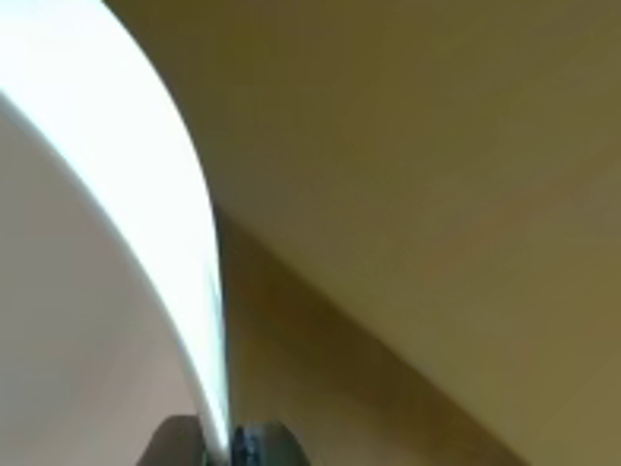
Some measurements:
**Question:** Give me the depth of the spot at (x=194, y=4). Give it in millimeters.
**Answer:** 464 millimetres

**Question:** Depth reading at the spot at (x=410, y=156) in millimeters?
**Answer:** 503 millimetres

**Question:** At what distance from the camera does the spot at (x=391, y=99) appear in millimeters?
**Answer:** 480 millimetres

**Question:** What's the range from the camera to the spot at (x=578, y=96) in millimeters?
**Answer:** 459 millimetres

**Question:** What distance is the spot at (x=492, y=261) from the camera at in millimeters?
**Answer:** 541 millimetres

